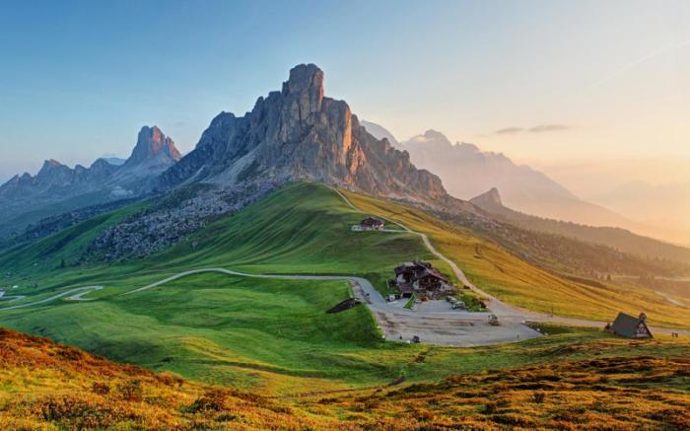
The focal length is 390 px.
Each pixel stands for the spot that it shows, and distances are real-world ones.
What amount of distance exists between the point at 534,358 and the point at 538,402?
24.0m

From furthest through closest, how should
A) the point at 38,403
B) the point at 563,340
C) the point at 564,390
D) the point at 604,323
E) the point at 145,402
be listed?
1. the point at 604,323
2. the point at 563,340
3. the point at 564,390
4. the point at 145,402
5. the point at 38,403

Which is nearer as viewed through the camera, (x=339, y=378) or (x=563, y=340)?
(x=339, y=378)

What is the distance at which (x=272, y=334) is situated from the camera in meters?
71.2

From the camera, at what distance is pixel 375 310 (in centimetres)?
7912

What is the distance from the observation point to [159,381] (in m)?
32.9

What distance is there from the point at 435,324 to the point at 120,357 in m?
52.3

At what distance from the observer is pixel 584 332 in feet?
212

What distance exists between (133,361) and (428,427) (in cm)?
5125

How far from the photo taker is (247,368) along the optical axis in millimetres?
51594

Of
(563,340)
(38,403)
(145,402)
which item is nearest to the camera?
(38,403)

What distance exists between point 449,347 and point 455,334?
7.12 metres

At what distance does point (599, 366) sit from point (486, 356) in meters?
15.3

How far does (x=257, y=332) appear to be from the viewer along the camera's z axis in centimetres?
7131

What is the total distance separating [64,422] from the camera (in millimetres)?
18625

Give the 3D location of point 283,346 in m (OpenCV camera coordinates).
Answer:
(-10.07, 21.44, 64.25)

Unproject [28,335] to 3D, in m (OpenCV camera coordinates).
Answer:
(-30.92, 11.73, 38.34)

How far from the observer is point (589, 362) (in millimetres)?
42750

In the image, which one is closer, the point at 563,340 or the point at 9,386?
the point at 9,386

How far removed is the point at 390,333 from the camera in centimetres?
6619

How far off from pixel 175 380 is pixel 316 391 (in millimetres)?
14911

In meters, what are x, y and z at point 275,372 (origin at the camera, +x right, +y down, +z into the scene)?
(-9.04, 20.39, 51.12)

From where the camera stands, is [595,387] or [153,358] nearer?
[595,387]
